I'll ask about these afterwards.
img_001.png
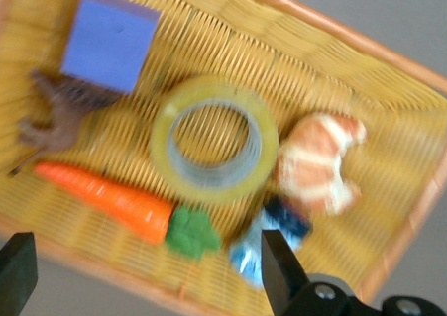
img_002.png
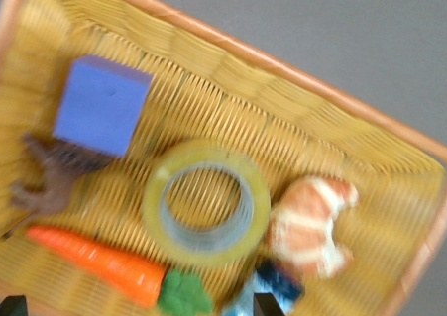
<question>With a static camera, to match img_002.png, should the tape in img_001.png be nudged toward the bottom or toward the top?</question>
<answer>toward the bottom</answer>
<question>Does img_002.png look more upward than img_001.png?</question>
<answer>yes</answer>
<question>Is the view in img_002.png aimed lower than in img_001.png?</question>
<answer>no</answer>
